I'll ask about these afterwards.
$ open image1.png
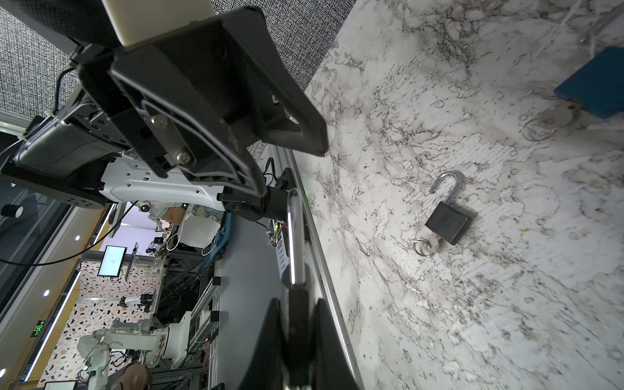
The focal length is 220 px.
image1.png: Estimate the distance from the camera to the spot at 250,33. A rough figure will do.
~10 cm
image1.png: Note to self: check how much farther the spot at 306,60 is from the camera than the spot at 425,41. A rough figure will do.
~30 cm
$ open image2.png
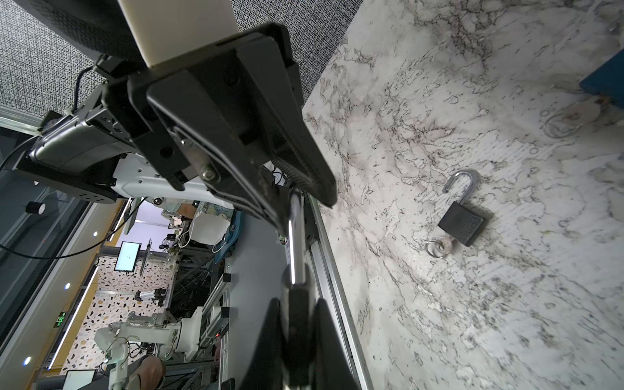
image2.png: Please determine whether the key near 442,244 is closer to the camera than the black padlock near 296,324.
no
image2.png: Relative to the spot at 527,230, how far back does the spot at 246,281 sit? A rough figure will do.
~47 cm
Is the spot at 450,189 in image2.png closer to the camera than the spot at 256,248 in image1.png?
yes
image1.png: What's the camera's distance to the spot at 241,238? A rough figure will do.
~70 cm
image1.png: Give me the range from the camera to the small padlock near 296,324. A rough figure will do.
~7 cm
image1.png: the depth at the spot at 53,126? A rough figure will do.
~24 cm
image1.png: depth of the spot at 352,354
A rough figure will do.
~27 cm
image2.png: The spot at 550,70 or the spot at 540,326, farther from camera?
the spot at 550,70
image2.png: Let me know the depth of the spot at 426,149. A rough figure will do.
~26 cm
